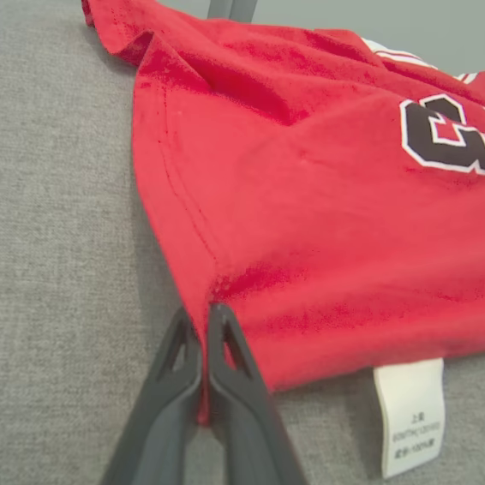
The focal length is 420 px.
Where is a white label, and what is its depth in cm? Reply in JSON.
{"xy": [406, 382], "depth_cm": 13.5}
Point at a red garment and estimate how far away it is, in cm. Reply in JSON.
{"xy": [383, 204], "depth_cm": 20.0}
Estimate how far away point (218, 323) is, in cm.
9.8
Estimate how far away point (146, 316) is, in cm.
13.4
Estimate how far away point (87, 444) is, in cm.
11.0
